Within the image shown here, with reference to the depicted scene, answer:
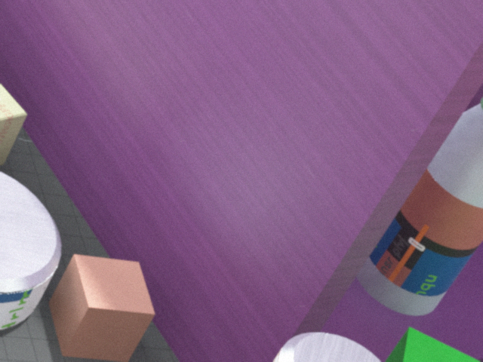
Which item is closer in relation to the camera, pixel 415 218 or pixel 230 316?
pixel 230 316

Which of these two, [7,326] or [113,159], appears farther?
[113,159]

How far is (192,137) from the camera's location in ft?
2.801

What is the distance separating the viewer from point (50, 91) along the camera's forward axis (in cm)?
93.6

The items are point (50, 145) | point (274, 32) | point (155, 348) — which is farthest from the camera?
point (50, 145)

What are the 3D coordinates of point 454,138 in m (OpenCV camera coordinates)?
(0.105, -0.021, 0.901)

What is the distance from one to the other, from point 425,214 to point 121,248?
6.01 inches

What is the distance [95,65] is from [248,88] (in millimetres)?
115

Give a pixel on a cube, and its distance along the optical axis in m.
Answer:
(101,308), 0.828 m

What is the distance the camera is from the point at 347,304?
93.6 cm

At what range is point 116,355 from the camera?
0.854 metres

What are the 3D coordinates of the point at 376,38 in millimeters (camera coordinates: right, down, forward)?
(56, -59, 758)

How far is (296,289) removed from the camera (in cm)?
80.8

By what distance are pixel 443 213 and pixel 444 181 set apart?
17mm

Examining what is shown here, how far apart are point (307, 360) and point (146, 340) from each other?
0.189 metres

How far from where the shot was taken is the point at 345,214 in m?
0.781

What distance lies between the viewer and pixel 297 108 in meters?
0.798

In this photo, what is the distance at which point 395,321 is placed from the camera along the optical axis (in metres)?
0.942
